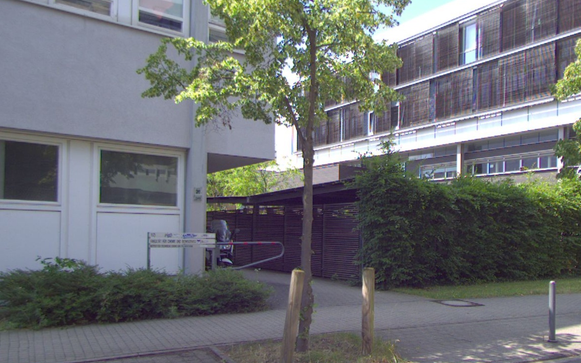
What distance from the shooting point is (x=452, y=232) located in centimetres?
1521

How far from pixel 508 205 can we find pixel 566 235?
10.2 ft

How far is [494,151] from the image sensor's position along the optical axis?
1300 inches

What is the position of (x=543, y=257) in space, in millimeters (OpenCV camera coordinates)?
(8086, 2339, 15332)

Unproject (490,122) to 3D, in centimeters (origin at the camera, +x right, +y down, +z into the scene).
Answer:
(1305, -371, 3202)

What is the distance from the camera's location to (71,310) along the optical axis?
7.07m

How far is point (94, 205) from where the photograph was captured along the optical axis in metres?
9.80

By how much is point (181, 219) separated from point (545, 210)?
1129 centimetres

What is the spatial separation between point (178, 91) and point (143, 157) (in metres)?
6.42

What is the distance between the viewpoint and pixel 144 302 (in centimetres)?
758

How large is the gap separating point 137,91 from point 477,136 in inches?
1215

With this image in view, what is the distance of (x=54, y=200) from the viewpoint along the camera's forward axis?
942cm

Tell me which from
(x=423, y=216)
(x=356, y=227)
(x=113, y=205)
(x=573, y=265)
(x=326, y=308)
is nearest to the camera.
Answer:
(x=326, y=308)

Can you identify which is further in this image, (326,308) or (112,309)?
(326,308)

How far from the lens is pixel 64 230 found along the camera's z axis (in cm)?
946

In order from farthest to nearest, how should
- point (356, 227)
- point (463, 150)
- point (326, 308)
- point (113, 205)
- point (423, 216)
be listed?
point (463, 150)
point (356, 227)
point (423, 216)
point (113, 205)
point (326, 308)

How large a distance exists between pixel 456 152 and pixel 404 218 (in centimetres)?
2504

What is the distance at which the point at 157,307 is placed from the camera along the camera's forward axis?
7561 millimetres

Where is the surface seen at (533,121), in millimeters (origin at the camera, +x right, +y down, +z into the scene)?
(14716, -3463, 29634)

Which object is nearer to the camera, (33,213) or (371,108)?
(371,108)

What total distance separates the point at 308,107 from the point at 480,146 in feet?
101

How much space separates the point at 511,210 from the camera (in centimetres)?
1416

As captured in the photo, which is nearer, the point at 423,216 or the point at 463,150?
the point at 423,216
